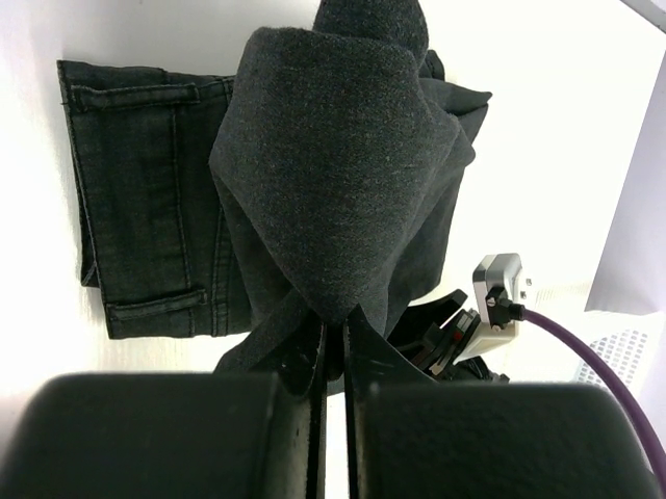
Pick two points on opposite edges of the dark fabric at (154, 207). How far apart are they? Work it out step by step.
True size ~ 16.8 cm
Endpoints: (144, 67), (164, 335)
Apparent size = sqrt((164 - 144)**2 + (335 - 67)**2) = 269 px
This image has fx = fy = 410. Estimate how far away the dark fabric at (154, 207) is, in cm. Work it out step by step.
Distance from the camera = focal length * true size / apparent size = 410 * 16.8 / 269 = 25.6 cm
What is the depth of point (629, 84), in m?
0.605
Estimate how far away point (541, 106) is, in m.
0.496
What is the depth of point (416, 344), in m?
0.290
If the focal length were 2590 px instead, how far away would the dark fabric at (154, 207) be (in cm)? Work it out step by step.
Distance from the camera = focal length * true size / apparent size = 2590 * 16.8 / 269 = 161.8 cm
